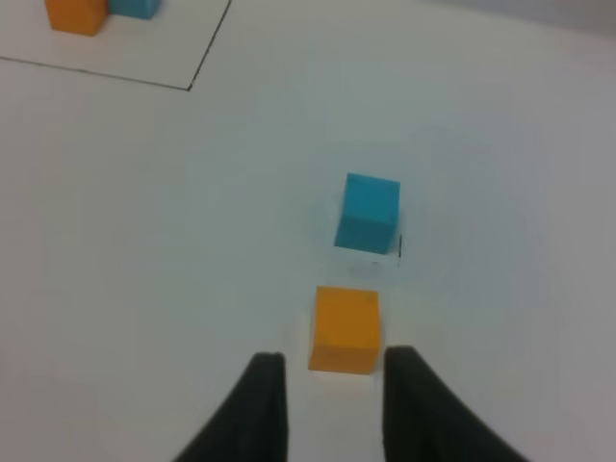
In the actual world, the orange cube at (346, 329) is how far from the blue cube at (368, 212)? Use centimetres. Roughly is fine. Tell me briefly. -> My estimate is 10 centimetres.
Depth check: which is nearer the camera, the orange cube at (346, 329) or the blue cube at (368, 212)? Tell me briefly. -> The orange cube is in front.
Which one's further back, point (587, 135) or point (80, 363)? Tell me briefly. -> Point (587, 135) is more distant.
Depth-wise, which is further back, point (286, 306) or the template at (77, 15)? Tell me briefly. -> The template at (77, 15) is more distant.
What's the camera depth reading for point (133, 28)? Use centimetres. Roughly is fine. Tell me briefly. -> 58 centimetres.
